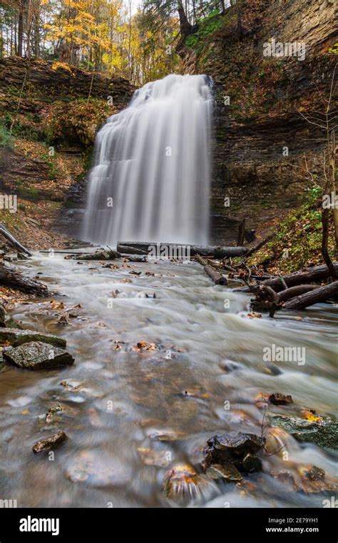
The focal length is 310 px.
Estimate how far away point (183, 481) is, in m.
1.72
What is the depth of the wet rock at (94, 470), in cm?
177.1
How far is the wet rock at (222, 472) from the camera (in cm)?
177.0
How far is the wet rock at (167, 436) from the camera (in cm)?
209.8
